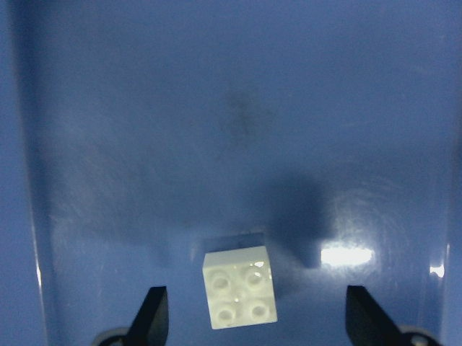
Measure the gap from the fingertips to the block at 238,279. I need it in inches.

0.5 inches

